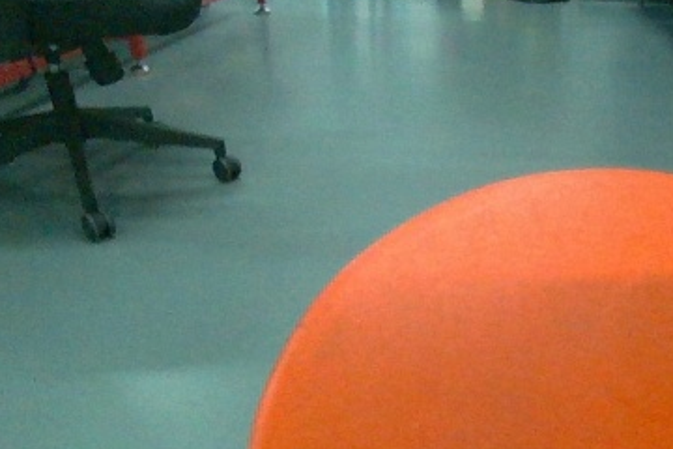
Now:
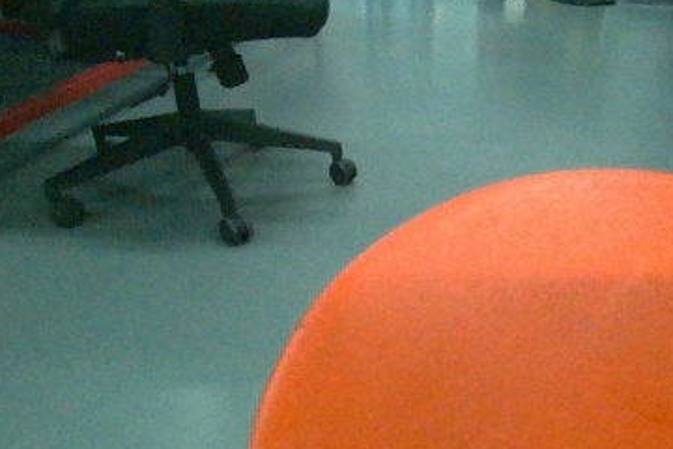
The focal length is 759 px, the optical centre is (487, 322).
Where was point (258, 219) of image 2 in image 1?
[127, 216]
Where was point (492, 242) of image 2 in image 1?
moved
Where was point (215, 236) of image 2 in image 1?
[80, 232]
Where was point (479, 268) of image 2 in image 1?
moved
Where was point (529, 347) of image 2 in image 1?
moved
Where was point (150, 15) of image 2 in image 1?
out of view
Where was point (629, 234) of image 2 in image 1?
moved
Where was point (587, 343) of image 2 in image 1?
moved
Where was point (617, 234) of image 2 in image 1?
moved
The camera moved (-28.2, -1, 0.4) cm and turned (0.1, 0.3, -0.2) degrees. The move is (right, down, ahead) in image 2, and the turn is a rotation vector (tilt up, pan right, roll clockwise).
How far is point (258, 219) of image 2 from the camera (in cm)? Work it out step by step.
Match in image 1: (127, 216)
Lens distortion: small
With the camera's turn undone = (127, 216) rotated by (-0.1, -0.3, 0.2) degrees = (123, 216)
Disparity in x = 123 - 258 = -135 px
Pixels from centre = 123 - 487 = -364 px
Depth = (focal length * move right - pixels from centre * move ahead) / disparity = (759 * (-28.2) - (-364) * 0.4) / (-135) = (-21403.8 - (-145.6)) / (-135) = -21258.2 / (-135) = 157.5 cm
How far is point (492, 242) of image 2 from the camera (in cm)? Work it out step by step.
Match in image 1: it moved, so can't triangulate
Estimated depth: about 8.5 cm
